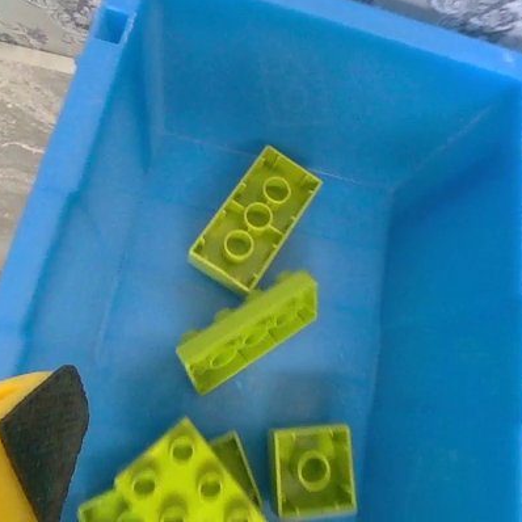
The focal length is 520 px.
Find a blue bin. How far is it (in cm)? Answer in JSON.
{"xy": [440, 232], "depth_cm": 21.6}
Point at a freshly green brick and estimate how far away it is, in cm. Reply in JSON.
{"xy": [311, 466], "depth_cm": 20.9}
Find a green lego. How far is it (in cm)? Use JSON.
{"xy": [244, 236], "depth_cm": 23.0}
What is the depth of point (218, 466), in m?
0.184
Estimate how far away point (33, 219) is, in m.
0.128
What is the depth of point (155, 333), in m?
0.228
